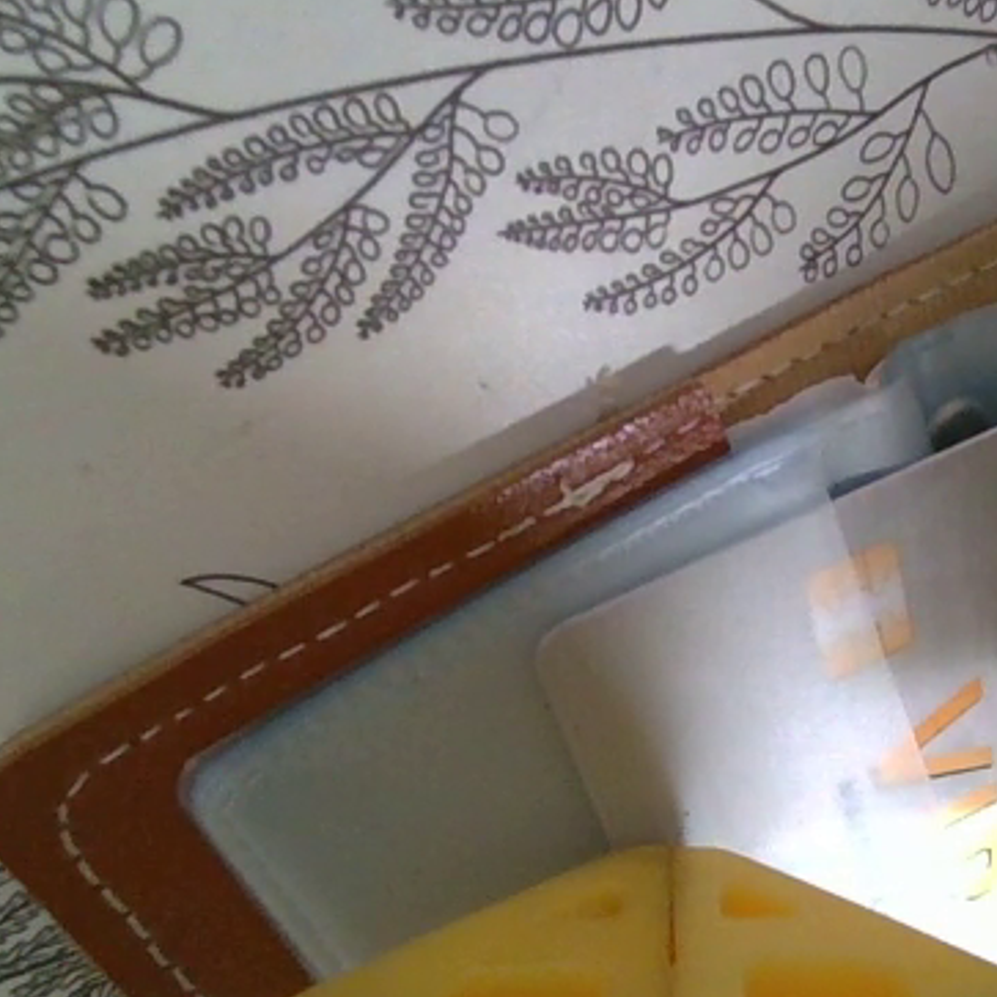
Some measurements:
**Question:** Should you shift left or right to be lined up with the pale credit card at [915, 644]? Reply in plain English.
**Answer:** Hmm, right.

**Question:** How far should I advance the hand so its fingertips are level with the pale credit card at [915, 644]? Reply in plain English.
**Answer:** About 9 millimeters.

**Question:** End effector frame, image vertical: up or down toward the pale credit card at [915, 644]? Reply in plain English.
**Answer:** It has to go up to point at the pale credit card at [915, 644].

